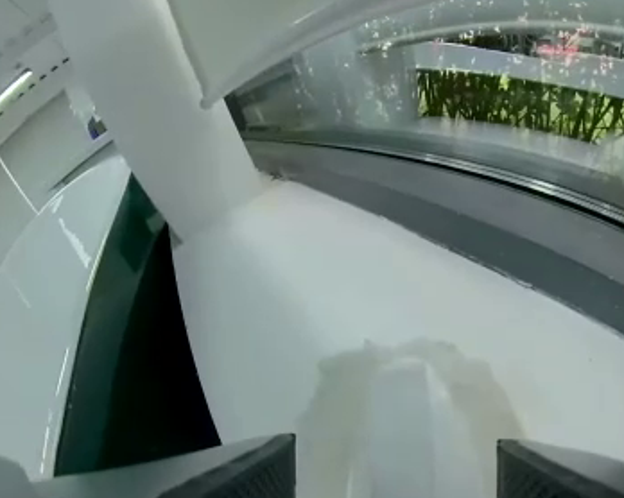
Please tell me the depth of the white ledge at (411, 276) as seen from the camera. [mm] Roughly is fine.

Approximately 266 mm.

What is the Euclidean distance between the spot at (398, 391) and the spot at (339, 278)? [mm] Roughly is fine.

About 150 mm.

